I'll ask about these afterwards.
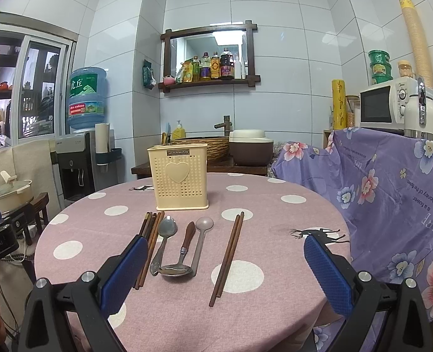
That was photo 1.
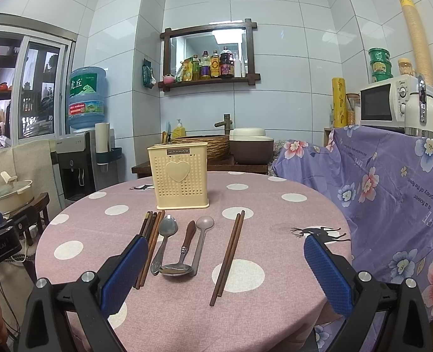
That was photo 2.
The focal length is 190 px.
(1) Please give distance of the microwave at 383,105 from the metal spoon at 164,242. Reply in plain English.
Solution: Just about 108.0 centimeters.
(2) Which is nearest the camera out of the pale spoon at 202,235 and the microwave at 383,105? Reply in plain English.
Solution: The pale spoon is in front.
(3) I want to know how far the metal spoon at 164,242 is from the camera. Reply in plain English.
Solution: Its depth is about 32.0 centimeters.
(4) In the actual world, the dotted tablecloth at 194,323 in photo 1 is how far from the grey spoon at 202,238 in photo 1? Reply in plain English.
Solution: It's about 18.0 centimeters.
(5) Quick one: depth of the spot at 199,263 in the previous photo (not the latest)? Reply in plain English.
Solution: 26.8 centimeters.
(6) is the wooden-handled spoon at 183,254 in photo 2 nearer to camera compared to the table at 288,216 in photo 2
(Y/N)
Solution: Y
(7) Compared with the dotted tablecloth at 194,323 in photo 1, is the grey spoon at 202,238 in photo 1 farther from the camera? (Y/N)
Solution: Y
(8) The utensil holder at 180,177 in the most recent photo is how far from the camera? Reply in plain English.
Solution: That's 45.0 centimeters.
